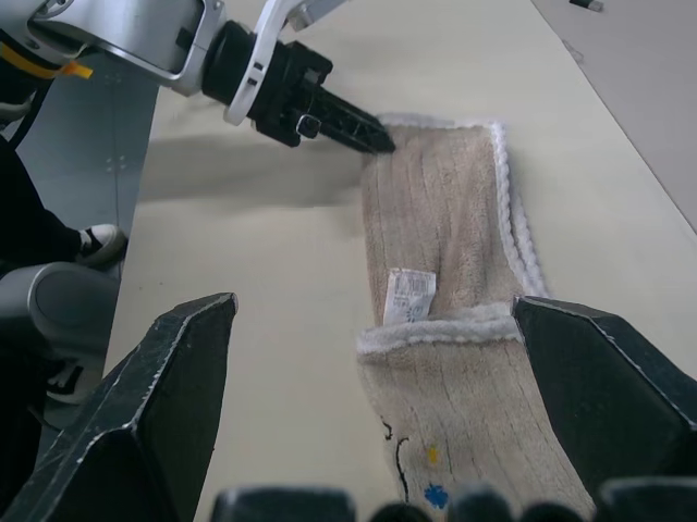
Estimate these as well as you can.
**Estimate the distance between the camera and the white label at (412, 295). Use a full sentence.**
The depth of the white label at (412, 295) is 25.4 cm.

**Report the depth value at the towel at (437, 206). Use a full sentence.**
The towel at (437, 206) sits 29.3 cm from the camera.

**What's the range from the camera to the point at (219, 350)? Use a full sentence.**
The distance between the lens and the point at (219, 350) is 8.9 cm.

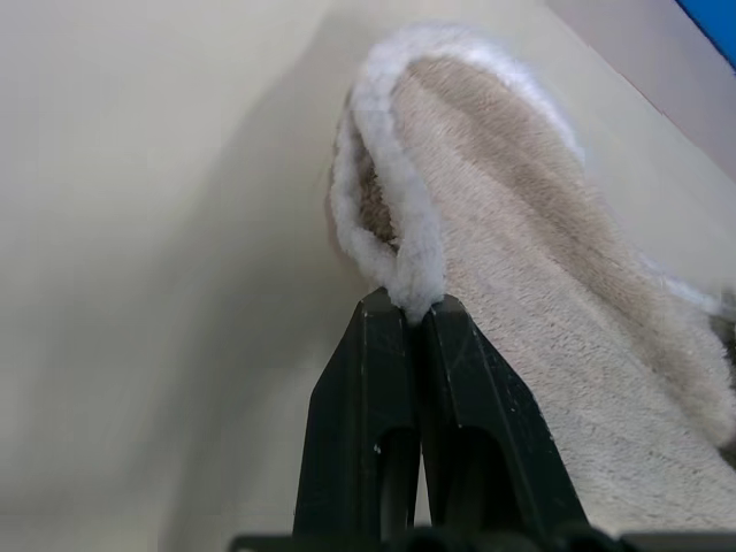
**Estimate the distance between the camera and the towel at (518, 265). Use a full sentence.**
The depth of the towel at (518, 265) is 12.6 cm.

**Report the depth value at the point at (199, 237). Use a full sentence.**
The point at (199, 237) sits 10.7 cm from the camera.

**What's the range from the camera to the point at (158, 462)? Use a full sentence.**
The distance between the lens and the point at (158, 462) is 9.2 cm.

